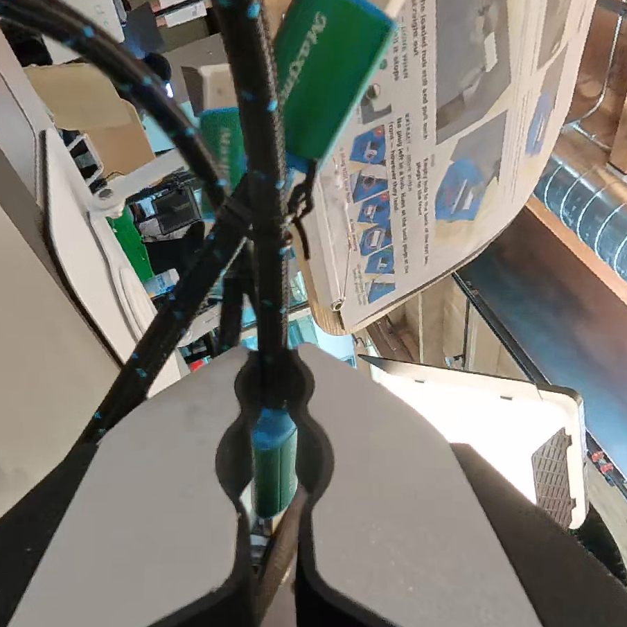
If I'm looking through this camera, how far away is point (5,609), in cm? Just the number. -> 6.1
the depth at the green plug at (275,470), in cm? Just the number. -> 13.3
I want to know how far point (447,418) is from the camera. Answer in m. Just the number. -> 0.756
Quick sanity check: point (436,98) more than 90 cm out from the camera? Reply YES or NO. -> NO.
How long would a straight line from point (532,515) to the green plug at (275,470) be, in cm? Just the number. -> 6.8
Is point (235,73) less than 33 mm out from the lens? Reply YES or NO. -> NO.
